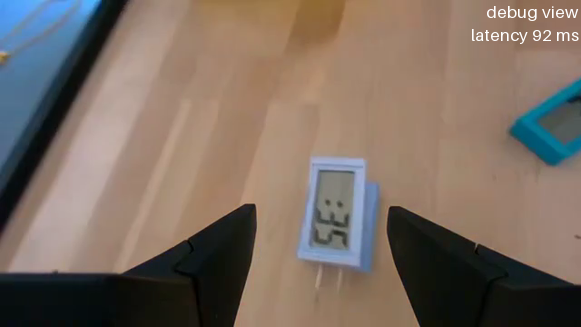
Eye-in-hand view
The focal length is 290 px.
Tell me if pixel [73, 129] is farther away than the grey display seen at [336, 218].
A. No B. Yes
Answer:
B.
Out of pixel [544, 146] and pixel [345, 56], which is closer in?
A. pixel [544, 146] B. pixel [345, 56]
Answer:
A.
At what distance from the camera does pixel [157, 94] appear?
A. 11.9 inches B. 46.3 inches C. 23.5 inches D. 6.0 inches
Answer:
A.
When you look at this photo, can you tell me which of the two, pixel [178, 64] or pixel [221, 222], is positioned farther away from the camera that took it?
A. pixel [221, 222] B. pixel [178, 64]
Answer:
B.
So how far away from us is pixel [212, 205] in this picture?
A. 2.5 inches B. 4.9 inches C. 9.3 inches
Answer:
C.
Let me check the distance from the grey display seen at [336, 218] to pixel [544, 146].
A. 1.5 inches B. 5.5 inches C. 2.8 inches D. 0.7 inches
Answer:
B.
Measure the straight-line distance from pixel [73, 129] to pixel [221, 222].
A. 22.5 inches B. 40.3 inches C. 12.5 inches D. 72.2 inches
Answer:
C.
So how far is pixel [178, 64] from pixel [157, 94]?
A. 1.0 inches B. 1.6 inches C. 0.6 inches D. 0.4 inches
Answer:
B.
